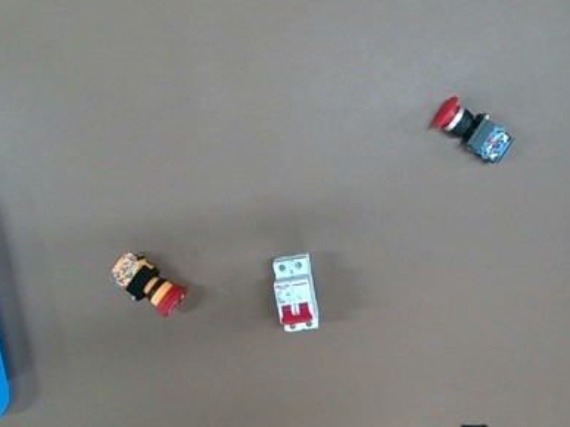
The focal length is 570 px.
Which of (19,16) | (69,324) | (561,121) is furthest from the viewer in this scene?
(69,324)

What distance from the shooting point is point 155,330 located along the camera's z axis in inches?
26.07

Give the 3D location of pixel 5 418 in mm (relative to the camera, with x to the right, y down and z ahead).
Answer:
(-332, 245, 694)

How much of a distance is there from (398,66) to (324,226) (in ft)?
0.614

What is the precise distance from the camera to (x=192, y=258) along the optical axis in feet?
2.123

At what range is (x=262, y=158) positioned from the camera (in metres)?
0.625

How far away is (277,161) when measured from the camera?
62.4 centimetres

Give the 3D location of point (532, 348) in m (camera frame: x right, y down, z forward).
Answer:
(0.281, 0.154, 0.623)

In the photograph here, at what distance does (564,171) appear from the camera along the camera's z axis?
0.595 meters

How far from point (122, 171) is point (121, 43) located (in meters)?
0.136

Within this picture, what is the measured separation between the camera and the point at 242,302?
648 mm

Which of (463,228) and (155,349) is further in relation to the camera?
(155,349)

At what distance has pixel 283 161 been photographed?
0.623 m

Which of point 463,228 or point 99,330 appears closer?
point 463,228

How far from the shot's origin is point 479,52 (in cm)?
58.7

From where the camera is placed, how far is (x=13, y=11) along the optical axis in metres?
0.629

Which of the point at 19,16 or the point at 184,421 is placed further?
the point at 184,421

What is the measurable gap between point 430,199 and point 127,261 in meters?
0.336

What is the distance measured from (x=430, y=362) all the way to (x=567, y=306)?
0.166 meters

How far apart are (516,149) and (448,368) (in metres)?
0.258

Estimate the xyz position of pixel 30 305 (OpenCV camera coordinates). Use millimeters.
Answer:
(-291, 106, 672)

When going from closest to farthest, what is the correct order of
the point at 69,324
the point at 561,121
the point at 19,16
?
the point at 561,121
the point at 19,16
the point at 69,324

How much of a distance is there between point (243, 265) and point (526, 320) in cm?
32.5
